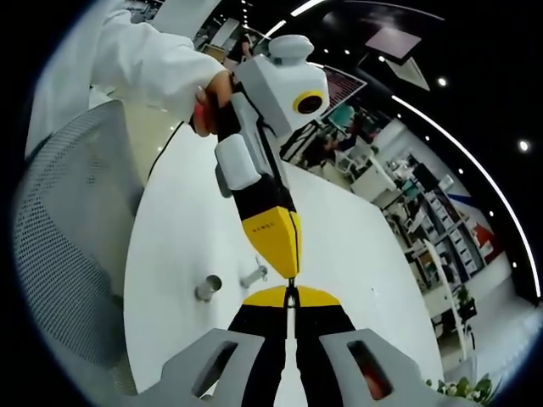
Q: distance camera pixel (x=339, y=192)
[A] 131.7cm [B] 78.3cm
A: B
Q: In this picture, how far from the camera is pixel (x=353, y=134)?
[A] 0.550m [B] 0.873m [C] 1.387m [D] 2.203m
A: D
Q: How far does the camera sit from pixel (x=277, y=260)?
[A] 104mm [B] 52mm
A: A
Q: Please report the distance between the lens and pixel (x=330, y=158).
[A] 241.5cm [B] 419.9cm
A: A
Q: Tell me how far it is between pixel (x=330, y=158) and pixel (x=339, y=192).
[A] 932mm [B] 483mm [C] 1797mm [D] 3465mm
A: C
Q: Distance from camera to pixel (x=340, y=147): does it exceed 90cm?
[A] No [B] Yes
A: B
